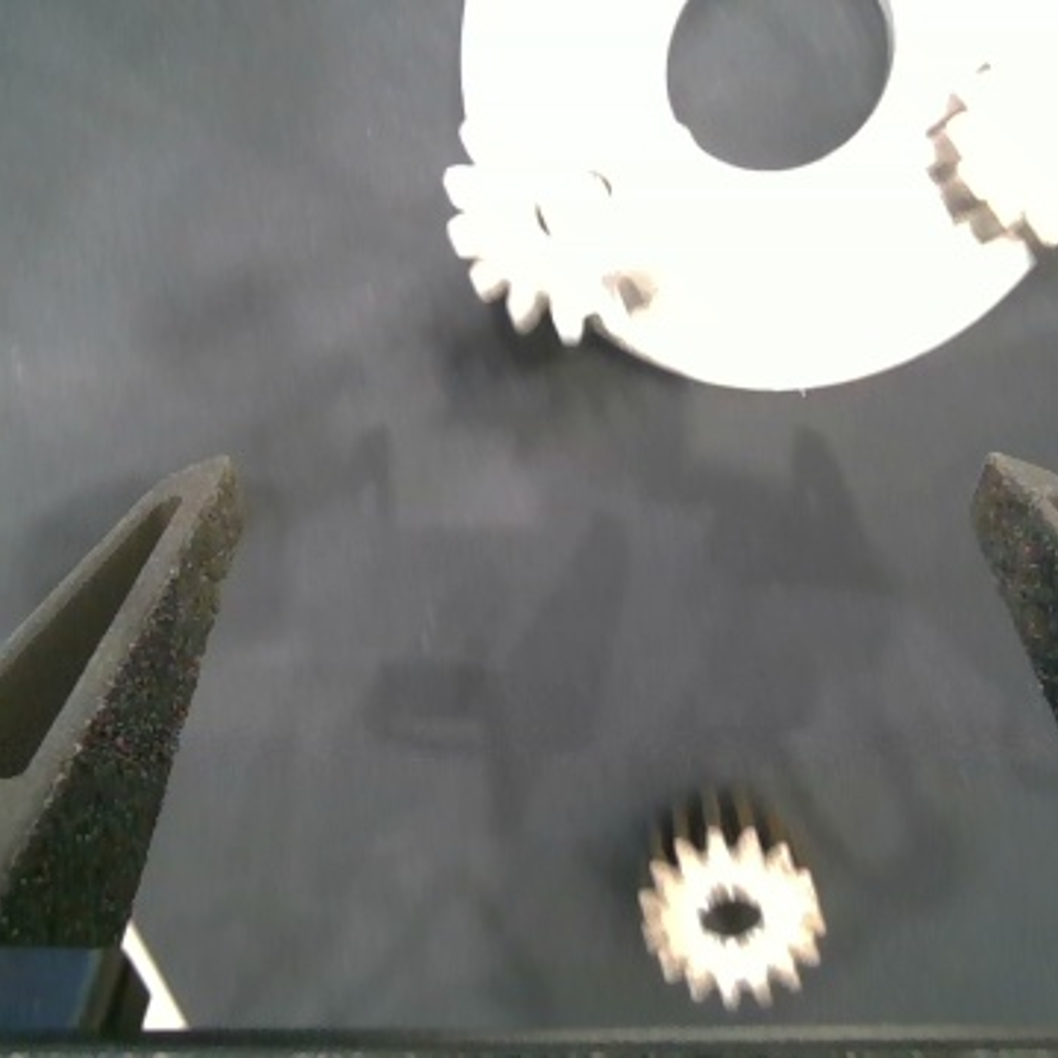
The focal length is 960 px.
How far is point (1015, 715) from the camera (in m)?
0.23
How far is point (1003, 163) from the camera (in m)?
0.18
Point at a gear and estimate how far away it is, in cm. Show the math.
Position in the image: (730, 900)
Edges: (651, 944), (798, 864)
Apparent size = √((798 - 651)² + (944 - 864)²) = 167 px
Real size ≈ 4.0 cm
Depth = focal length · real size / apparent size = 960 · 4.0 / 167 = 23.0 cm
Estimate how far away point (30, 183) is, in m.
0.23
